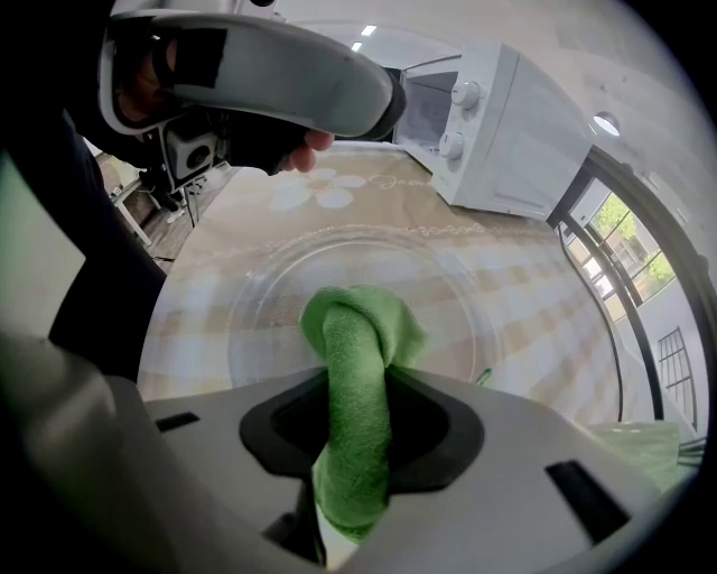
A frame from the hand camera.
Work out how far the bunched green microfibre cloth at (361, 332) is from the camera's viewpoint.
0.097 m
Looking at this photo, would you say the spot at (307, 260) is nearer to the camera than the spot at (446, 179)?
Yep
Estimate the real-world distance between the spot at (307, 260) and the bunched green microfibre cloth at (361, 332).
0.113 m
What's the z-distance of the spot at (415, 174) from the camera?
0.336 m
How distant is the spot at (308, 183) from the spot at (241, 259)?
0.202 m
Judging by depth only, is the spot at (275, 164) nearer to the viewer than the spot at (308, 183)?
Yep
